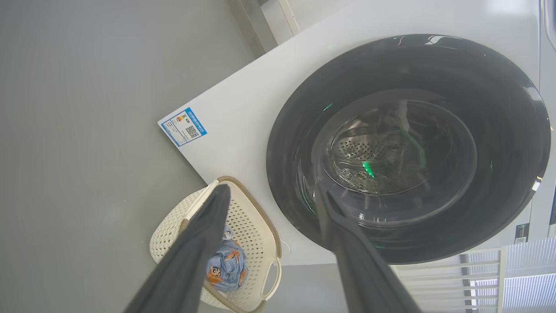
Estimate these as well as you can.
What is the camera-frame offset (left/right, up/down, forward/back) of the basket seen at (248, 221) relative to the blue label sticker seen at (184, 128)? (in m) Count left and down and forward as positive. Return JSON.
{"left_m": -0.128, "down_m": 0.231, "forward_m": 0.094}
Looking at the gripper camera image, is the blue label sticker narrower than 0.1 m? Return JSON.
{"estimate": true}
